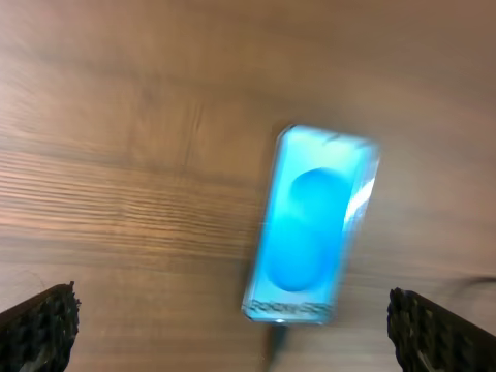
**how far forward along the approach axis is the phone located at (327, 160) relative to the finger tips
I need it in centimetres. A rough figure will do. Digits only.**
15

**Relative to where the hand is now, is the phone left or right?**
right

